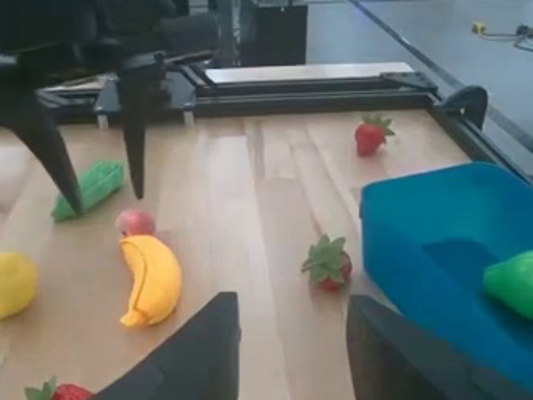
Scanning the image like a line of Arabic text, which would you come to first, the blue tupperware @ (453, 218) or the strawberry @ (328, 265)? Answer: the blue tupperware
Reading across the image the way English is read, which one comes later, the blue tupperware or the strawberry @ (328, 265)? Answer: the blue tupperware
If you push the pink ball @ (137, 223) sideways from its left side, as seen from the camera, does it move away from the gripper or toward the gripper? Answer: toward the gripper
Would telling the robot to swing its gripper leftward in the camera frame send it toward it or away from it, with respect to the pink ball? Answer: toward it
